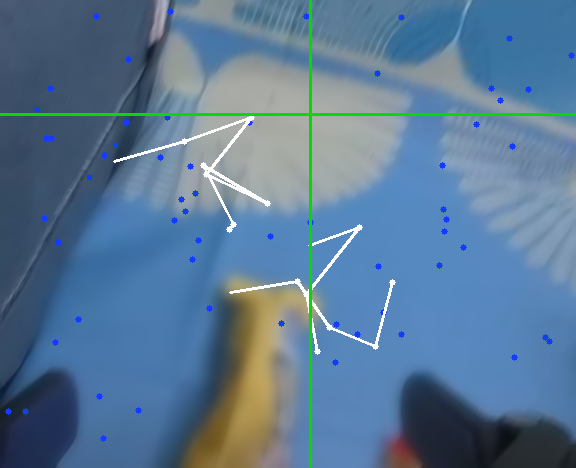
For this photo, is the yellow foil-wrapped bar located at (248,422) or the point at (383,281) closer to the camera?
the yellow foil-wrapped bar located at (248,422)
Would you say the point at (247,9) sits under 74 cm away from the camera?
yes
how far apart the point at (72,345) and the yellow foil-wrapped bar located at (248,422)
7.9 cm
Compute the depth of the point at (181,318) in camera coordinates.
26.3 cm
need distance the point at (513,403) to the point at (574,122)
24.6 cm
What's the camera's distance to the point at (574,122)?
42.6 cm
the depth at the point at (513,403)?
26.4 cm
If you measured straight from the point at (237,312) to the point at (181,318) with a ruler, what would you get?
2.4 cm
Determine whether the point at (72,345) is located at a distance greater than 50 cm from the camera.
no
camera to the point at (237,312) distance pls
25.8 cm
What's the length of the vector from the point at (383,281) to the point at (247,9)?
20.4 cm
